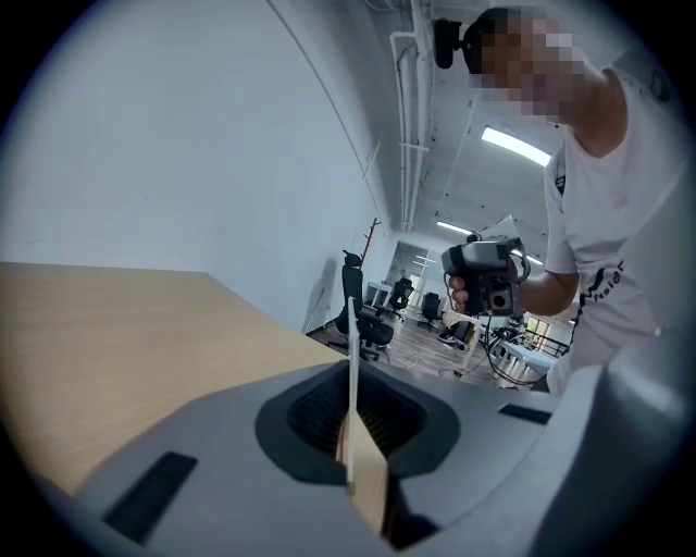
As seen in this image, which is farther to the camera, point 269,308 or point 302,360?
point 269,308

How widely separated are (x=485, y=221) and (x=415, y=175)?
2.769 meters

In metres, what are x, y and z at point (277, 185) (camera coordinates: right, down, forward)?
(-0.402, -0.543, 0.834)

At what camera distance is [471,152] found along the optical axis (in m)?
2.043

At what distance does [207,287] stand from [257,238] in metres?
0.442

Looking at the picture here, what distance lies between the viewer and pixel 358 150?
1459 millimetres

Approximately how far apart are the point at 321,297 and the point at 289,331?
1.434 meters

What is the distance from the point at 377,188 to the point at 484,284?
102.64 inches

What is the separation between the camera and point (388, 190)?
2.913 metres

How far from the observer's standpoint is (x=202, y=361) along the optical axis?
0.221m

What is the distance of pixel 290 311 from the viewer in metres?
1.406

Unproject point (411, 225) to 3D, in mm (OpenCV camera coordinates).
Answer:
(1713, -1431, 4114)

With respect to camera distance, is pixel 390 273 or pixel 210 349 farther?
pixel 390 273

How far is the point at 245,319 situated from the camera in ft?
1.387

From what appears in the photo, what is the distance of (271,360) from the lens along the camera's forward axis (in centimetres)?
31.2

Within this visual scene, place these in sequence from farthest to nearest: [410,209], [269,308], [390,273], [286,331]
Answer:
[390,273] > [410,209] > [269,308] > [286,331]

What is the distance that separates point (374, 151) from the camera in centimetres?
176.9

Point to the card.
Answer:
[353, 349]
